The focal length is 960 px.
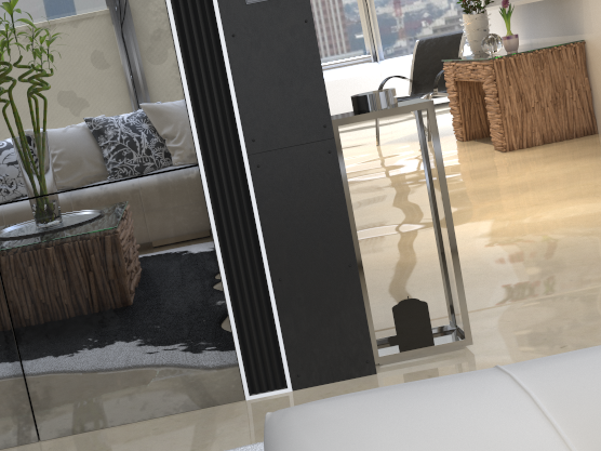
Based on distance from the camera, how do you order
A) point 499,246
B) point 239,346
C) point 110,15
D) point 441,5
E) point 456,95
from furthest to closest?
point 441,5, point 456,95, point 499,246, point 239,346, point 110,15

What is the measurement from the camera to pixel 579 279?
13.0 ft

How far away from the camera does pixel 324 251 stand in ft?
10.5

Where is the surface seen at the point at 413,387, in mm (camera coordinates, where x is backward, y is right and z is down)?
(-1758, 202, 292)

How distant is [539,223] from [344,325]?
2.16 meters

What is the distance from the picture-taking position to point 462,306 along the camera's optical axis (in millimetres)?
3335

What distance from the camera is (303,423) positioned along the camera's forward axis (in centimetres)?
171

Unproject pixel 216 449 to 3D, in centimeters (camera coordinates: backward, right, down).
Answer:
(-288, -25, 67)

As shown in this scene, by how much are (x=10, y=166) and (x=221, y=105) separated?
709mm

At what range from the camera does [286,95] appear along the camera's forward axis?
3098mm

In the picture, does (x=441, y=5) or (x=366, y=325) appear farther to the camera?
(x=441, y=5)

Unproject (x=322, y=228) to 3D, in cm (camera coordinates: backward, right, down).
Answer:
(-318, 7, 1)

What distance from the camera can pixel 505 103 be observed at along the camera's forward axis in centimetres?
768

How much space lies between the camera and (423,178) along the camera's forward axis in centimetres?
325

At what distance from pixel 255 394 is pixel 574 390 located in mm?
1754

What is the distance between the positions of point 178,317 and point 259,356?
31cm

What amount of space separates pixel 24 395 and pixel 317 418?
5.72ft

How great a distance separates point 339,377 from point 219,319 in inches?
17.9

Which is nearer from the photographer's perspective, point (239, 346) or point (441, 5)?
point (239, 346)

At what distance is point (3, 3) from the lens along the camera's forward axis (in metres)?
2.95

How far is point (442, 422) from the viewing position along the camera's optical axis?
1.58 m

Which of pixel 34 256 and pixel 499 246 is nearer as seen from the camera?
pixel 34 256

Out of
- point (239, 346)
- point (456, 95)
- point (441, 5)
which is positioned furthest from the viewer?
point (441, 5)
